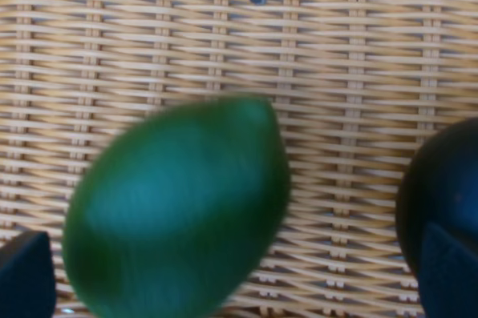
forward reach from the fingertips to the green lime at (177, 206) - 0.009 meters
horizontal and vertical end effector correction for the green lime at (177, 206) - 0.016 meters to the left / 0.008 meters up
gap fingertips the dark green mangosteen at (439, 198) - 0.057 meters
